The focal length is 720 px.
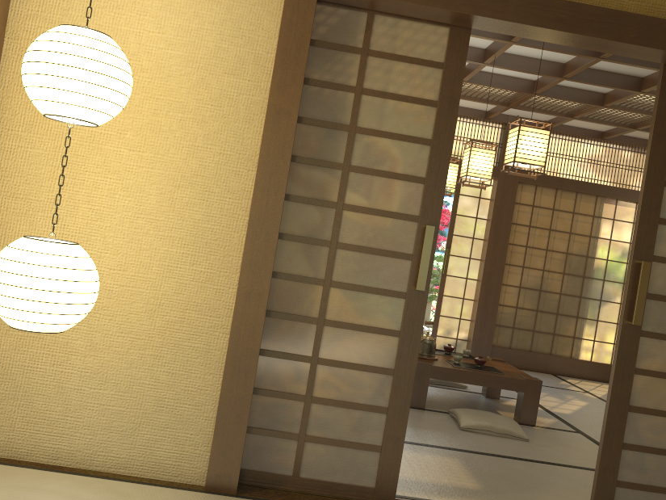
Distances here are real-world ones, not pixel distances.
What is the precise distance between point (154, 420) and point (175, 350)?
320mm

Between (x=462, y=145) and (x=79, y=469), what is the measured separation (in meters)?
6.55

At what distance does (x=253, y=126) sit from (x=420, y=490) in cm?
194

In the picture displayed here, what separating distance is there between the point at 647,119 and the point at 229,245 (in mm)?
5982

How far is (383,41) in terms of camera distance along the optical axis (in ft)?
10.8

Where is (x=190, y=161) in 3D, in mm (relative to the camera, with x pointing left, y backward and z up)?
(626, -3115, 389)

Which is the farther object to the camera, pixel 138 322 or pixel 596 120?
pixel 596 120

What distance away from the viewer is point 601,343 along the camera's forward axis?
885 cm

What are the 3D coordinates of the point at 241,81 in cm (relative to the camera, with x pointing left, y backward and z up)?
(40, -312, 74)

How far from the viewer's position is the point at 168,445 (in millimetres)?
3136

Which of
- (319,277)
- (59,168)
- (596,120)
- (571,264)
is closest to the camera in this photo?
(59,168)

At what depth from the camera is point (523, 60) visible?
631 cm

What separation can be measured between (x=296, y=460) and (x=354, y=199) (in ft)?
4.03

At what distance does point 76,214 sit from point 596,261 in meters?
7.21

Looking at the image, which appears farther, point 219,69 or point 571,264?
point 571,264

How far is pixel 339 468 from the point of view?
3333 mm

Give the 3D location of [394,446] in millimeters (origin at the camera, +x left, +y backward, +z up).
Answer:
(-284, -3342, -909)

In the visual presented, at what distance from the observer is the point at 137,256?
3106 millimetres

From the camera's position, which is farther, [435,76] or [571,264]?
[571,264]

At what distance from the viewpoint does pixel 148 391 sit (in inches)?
123

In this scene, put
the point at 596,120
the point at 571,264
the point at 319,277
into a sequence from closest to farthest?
the point at 319,277
the point at 596,120
the point at 571,264

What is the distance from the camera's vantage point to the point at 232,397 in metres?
3.10

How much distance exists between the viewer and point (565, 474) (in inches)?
170
